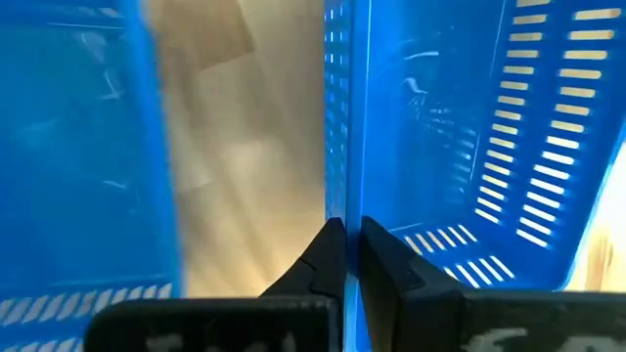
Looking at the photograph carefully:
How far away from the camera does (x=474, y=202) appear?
193 millimetres

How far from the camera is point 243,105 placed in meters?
0.147

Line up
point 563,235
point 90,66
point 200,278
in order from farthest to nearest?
point 200,278 > point 563,235 > point 90,66

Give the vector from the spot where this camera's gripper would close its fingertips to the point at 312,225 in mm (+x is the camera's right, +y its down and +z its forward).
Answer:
(-14, 9, 70)

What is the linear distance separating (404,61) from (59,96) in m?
0.154

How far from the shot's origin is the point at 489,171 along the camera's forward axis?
0.182 meters

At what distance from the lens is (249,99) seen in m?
0.147

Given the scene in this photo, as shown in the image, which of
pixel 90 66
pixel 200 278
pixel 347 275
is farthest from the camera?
pixel 200 278

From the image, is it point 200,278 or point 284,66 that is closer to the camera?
point 284,66

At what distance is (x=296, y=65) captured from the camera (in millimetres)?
145

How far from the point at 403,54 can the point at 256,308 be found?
0.482ft

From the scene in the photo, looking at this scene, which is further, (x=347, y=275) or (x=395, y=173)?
(x=395, y=173)

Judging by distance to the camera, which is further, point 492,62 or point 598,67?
point 492,62

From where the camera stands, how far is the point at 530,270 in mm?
169

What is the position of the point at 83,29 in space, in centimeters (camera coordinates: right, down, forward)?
(-9.3, -5.9, 12.5)

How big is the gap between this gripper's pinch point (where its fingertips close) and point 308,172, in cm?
6.3

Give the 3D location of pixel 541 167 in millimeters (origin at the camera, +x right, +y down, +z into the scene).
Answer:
(112, -5, 157)

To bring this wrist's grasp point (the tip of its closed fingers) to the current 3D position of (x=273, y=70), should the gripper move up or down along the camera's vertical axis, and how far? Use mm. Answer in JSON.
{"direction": "up", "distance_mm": 67}

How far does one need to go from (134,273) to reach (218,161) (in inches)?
3.12

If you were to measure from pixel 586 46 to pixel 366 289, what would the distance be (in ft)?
0.469

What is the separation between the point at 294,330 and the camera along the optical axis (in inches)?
1.38

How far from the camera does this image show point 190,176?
156 millimetres

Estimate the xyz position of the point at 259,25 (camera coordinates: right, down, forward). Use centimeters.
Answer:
(-2.5, -6.6, 13.6)

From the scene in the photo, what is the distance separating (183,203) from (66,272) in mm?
72

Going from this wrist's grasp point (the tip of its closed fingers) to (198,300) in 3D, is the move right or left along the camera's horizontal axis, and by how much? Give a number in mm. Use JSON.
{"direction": "left", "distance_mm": 24}

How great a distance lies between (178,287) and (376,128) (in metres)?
0.137

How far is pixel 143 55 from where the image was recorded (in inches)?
5.16
